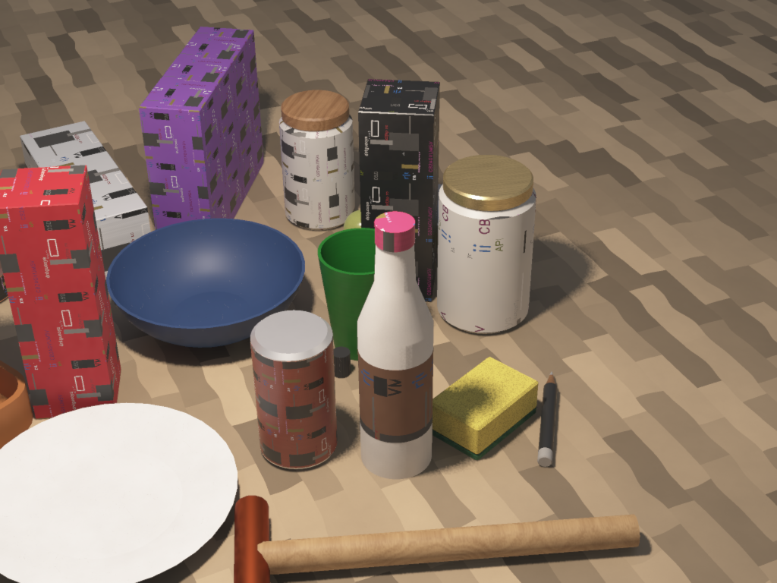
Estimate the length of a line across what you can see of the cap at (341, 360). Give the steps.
True span: about 2.9 cm
Edges: (341, 346), (342, 378)
Apparent span = sqrt((342 - 341)^2 + (378 - 346)^2) = 32 px
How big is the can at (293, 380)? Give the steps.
True span: about 13.2 cm
Edges: (290, 310), (297, 468)
Apparent span = sqrt((297 - 290)^2 + (468 - 310)^2) = 158 px
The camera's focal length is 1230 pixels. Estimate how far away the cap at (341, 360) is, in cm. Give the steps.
Depth = focal length * true span / apparent span = 1230 * 2.9 / 32 = 111.5 cm
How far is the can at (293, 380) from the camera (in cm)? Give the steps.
Depth = focal length * true span / apparent span = 1230 * 13.2 / 158 = 102.8 cm
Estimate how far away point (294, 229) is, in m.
1.340
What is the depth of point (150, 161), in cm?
124.6
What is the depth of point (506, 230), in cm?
111.1
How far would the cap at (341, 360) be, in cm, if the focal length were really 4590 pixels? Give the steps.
Depth = focal length * true span / apparent span = 4590 * 2.9 / 32 = 416.0 cm
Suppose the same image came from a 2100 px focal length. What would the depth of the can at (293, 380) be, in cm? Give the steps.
Depth = focal length * true span / apparent span = 2100 * 13.2 / 158 = 175.4 cm
